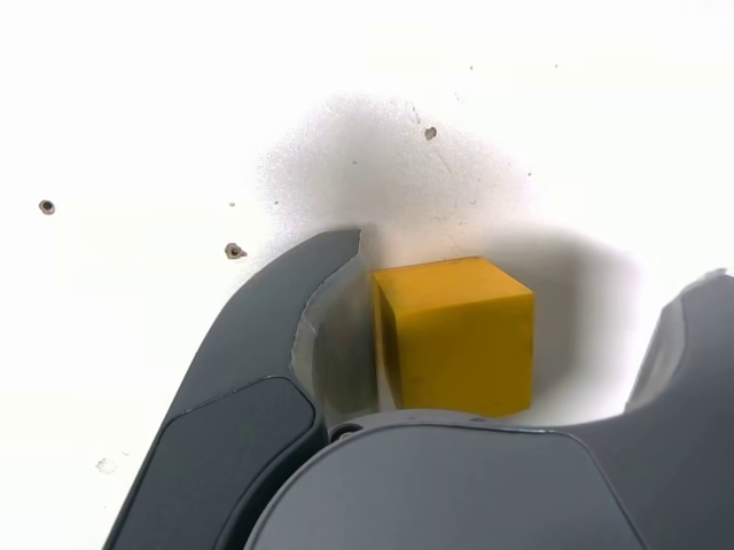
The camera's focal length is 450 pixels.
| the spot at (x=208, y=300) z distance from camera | 0.152 metres |
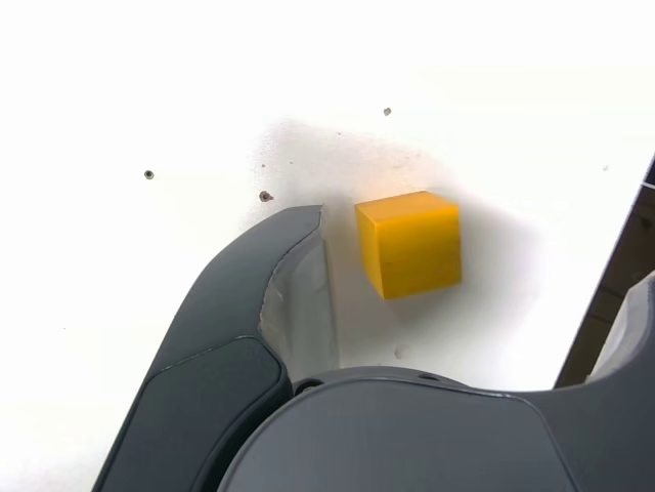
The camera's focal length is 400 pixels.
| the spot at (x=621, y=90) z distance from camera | 0.217 metres |
